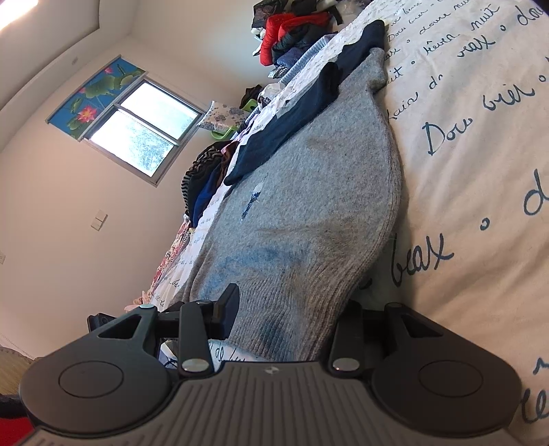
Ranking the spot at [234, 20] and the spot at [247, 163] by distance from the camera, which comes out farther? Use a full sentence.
In terms of distance to the camera, between the spot at [234, 20] and the spot at [247, 163] the larger belongs to the spot at [234, 20].

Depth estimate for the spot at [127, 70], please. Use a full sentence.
Relative to the camera, the spot at [127, 70] sits at a depth of 7.6 ft.

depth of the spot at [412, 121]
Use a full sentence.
As far as I can tell, the spot at [412, 121] is 0.5 ft from the camera.

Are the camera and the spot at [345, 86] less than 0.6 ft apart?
nope

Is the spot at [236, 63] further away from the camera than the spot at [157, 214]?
yep

